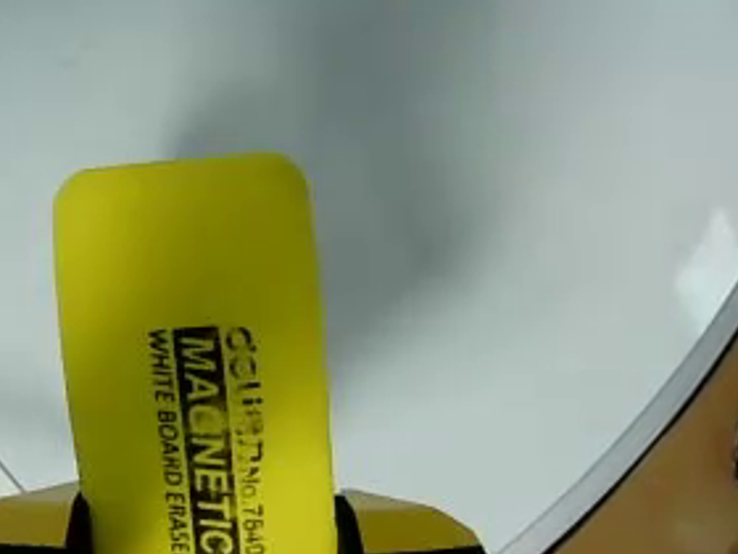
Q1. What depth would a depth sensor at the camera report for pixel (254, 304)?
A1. roughly 9.7cm

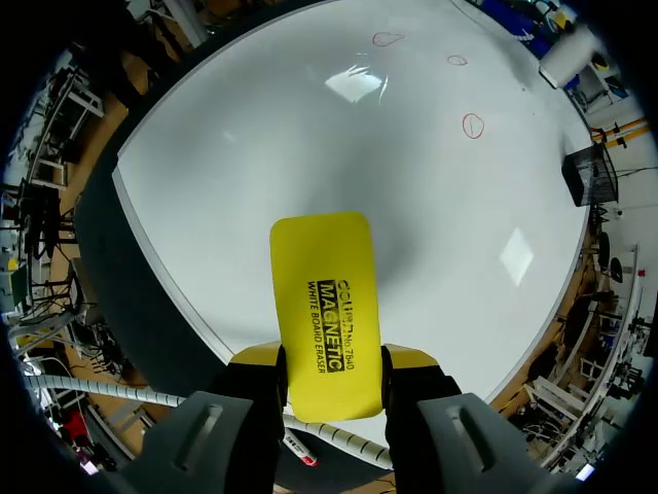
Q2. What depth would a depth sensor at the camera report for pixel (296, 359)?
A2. roughly 9.0cm

